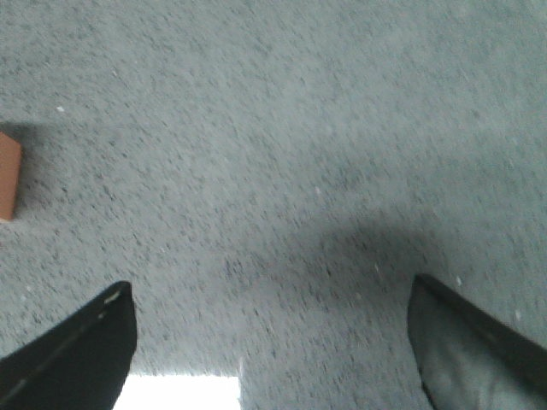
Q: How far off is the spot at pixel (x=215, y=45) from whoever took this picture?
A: 13.7 in.
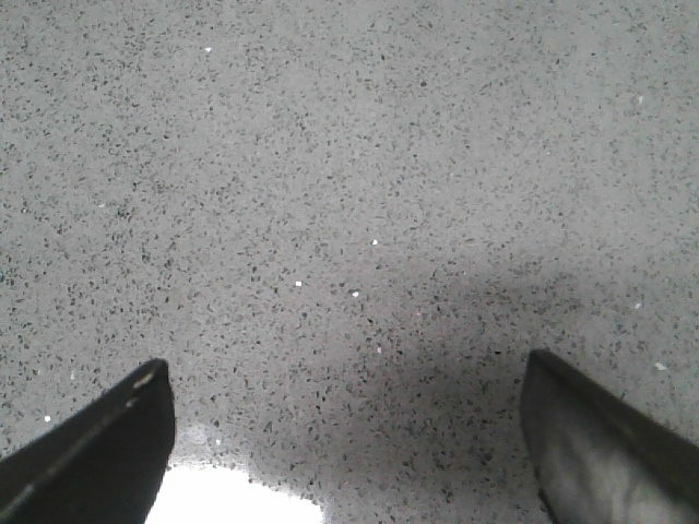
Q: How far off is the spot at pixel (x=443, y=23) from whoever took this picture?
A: 11.8 in.
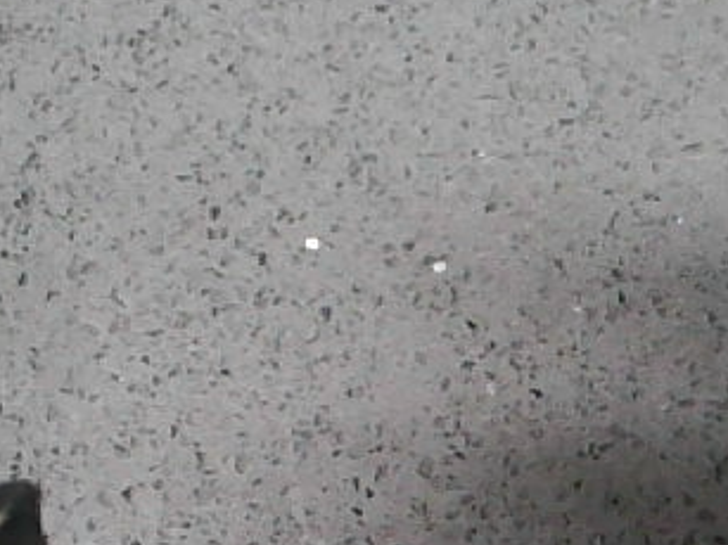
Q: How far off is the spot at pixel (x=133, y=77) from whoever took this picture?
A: 10.5 in.
